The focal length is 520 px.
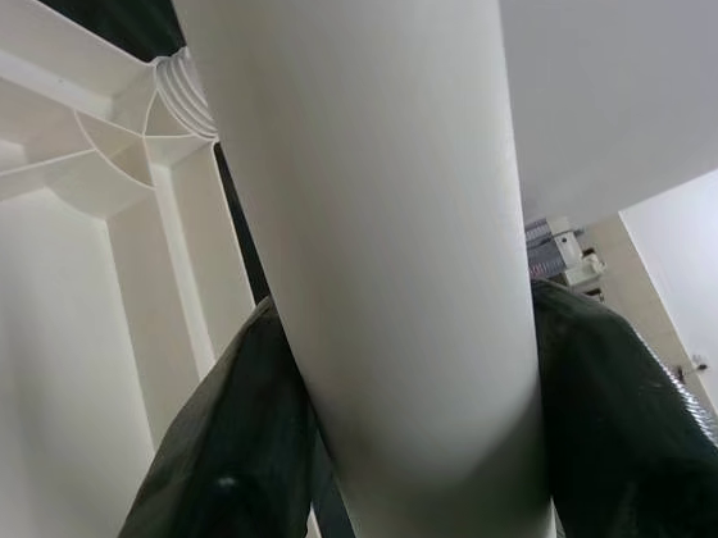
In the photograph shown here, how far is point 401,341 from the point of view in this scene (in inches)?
2.36

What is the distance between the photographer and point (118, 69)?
0.316 metres

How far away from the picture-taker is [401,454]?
0.066 metres

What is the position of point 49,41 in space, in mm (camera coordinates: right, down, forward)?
(-161, -119, 277)

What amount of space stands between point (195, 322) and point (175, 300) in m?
0.019

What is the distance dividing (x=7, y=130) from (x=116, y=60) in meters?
0.092

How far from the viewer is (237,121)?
0.194 feet

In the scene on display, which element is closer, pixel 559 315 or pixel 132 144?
pixel 559 315

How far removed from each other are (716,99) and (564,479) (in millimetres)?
997

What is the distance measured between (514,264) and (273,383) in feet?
0.108

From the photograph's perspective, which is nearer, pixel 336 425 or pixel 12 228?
pixel 336 425

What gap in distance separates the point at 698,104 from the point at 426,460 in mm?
989

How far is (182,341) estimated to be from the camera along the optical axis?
0.250 m

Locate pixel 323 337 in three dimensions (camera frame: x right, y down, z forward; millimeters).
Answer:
(-4, 8, 63)

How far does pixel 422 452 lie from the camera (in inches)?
2.58

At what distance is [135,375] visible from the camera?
24.1 cm

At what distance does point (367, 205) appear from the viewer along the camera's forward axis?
0.186 feet

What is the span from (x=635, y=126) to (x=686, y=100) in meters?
0.086

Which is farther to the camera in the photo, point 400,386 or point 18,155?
point 18,155

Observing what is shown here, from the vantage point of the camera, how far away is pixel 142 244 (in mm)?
265

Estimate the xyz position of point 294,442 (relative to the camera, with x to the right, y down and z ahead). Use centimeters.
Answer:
(-0.8, 2.2, 6.5)
